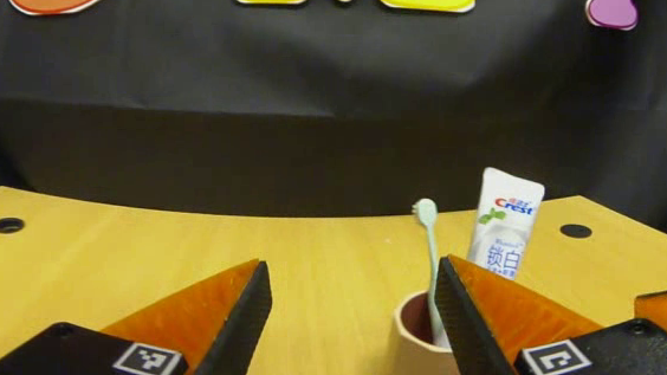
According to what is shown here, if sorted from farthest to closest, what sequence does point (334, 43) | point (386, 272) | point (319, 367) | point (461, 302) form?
point (334, 43) → point (386, 272) → point (319, 367) → point (461, 302)

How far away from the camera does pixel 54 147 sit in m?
0.456

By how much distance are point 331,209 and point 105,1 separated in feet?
1.559

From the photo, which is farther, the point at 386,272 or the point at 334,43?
the point at 334,43

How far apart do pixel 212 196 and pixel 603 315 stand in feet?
1.640

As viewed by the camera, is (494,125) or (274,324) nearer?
(274,324)

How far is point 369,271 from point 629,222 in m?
0.442

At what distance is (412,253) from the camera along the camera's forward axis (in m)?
0.452

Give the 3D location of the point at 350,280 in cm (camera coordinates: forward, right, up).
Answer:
(39.4, 1.7, -11.4)

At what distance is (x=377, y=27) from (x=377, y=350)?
0.436 metres

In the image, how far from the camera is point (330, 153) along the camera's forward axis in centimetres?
51.5

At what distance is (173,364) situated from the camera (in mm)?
76

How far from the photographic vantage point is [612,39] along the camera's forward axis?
48.5cm

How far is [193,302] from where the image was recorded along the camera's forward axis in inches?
4.67

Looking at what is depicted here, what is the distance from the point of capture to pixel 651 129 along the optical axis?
1.831ft

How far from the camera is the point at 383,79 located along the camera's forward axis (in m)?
0.484

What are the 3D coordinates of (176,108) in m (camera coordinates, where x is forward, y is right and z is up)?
(0.465, -0.211, 0.111)

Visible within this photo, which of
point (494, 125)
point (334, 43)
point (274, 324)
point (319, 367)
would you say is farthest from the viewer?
point (494, 125)

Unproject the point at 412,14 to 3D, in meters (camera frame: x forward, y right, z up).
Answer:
(0.460, 0.108, 0.267)

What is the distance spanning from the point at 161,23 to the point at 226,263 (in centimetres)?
35.9

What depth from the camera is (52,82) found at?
1.391ft

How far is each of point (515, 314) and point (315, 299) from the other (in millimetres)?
277

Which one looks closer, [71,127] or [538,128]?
[71,127]
